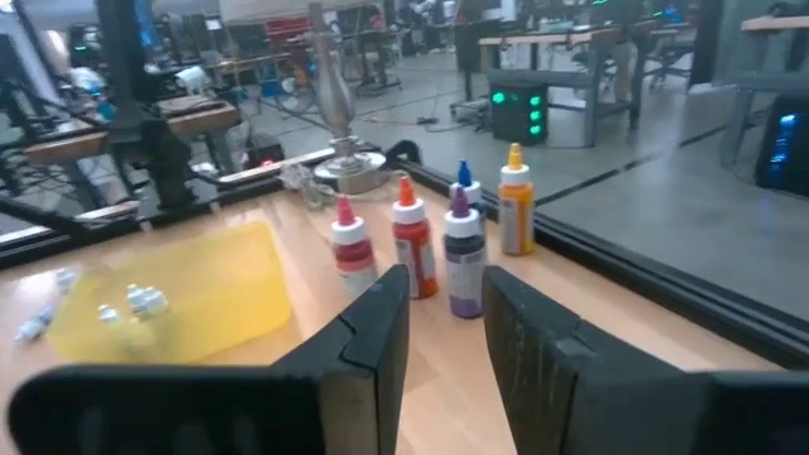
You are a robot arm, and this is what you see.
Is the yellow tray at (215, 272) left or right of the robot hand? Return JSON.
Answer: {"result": "left"}
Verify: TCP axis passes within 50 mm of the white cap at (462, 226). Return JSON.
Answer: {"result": false}
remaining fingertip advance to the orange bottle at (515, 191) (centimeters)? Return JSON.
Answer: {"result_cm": 30.7}
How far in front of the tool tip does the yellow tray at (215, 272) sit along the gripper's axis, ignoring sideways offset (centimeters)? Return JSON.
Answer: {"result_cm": 31.6}
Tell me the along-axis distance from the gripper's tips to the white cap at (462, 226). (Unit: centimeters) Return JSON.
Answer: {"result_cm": 21.2}
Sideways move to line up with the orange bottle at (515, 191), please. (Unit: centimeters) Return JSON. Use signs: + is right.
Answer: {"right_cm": 10.4}
